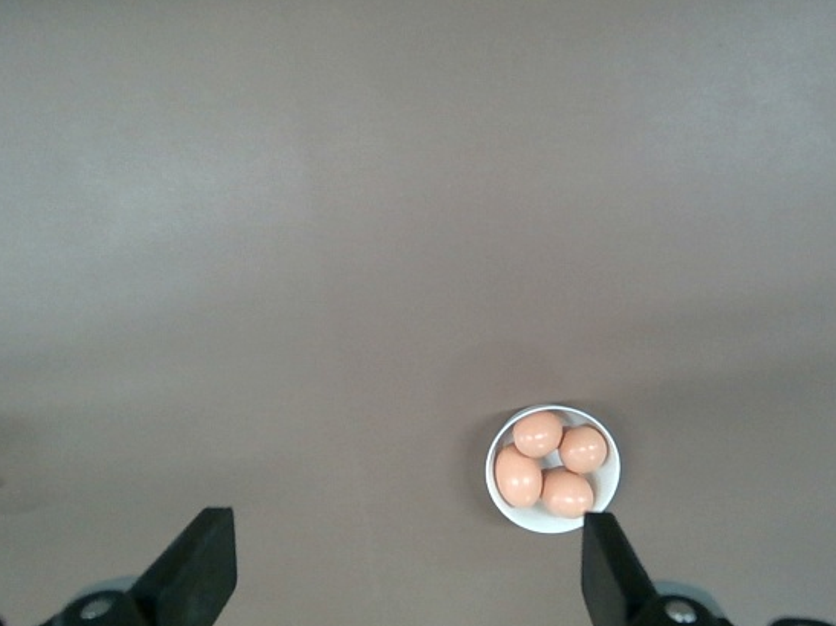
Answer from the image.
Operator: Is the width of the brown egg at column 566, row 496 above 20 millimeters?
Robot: yes
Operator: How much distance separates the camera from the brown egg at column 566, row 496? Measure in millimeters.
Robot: 515
